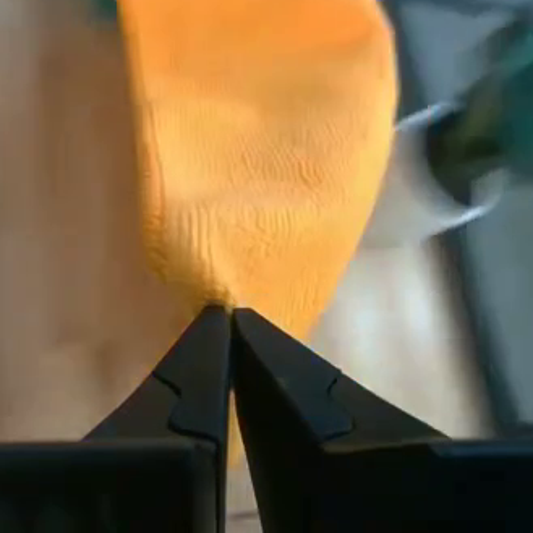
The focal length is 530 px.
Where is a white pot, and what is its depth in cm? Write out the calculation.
Location: (418, 211)
Edges: (398, 124), (443, 229)
Size in pixels = √((443 − 398)² + (229 − 124)²) = 114 px
Real size ≈ 9.1 cm
Depth = focal length × real size ÷ size in pixels = 530 × 9.1 ÷ 114 = 42.3 cm
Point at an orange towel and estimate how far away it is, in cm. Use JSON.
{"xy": [256, 31], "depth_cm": 17.3}
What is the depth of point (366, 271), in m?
0.457
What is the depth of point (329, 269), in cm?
15.2
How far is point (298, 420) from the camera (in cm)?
6.4
